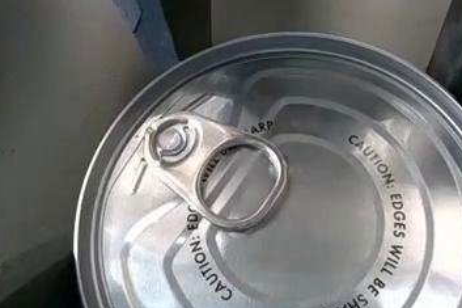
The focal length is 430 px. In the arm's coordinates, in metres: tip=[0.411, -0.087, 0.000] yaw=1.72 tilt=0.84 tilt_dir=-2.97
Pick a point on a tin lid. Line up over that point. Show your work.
Tin lid: at (347, 281)
Spot straight below the gripper: (290, 229)
Offset right in the picture ≈ 0.007 m
Offset up in the picture ≈ -0.018 m
Picture right, in the arm's axes = (cos(yaw), sin(yaw)) = (cos(1.72), sin(1.72)) = (-0.149, 0.989)
Picture up, in the arm's axes = (-sin(yaw), cos(yaw)) = (-0.989, -0.149)
Move = offset right · picture right + offset up · picture up = 0.007 · (-0.149, 0.989) + (-0.018) · (-0.989, -0.149) = (0.017, 0.010) m
New position = tip + move = (0.411, -0.087) + (0.017, 0.010) = (0.428, -0.077) m
Distance to move = √(0.017² + 0.010²) = 0.01972 m
Already lined up (within 0.02 m)? 0.01972 < 0.02, so yes
